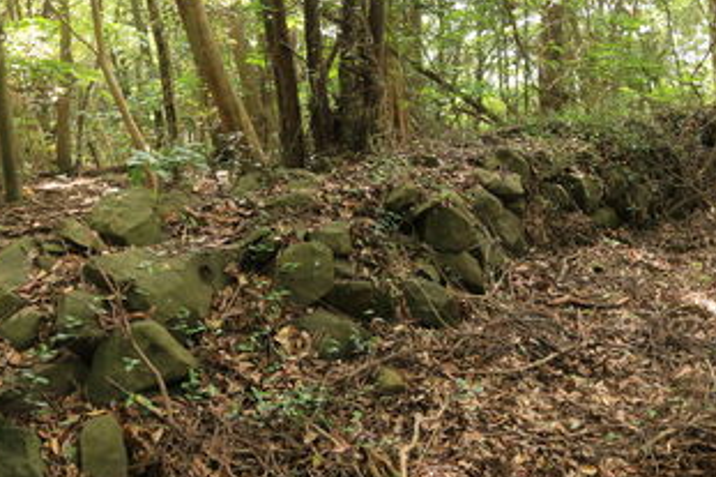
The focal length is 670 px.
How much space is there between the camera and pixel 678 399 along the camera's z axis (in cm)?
373

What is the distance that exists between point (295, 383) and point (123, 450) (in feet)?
3.06

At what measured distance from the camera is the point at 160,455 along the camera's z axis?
11.5ft

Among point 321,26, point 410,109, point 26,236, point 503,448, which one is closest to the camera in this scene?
point 503,448

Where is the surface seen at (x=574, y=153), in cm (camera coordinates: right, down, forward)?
(236, -92, 696)

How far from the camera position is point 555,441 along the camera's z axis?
11.7ft

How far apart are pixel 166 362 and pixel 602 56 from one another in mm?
7808

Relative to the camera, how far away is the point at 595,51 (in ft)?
30.8

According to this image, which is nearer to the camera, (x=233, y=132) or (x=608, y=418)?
(x=608, y=418)

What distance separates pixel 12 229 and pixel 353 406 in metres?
3.26

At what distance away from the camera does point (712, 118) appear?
799 centimetres

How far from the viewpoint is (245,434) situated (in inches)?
143

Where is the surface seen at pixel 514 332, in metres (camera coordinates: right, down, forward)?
(1.12, 0.66, 4.67)

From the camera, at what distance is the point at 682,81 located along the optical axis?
29.5 ft

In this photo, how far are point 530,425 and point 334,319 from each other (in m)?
1.41

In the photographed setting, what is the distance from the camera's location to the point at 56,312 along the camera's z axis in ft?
13.0

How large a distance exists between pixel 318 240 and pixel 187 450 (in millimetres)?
1630

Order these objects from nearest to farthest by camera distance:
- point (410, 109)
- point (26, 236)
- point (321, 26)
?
point (26, 236)
point (321, 26)
point (410, 109)

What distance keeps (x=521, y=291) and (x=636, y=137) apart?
11.1ft

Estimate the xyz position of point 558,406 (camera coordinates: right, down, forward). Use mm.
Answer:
(1196, 984, 3918)

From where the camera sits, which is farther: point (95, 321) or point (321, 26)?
point (321, 26)

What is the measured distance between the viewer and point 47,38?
1261 cm
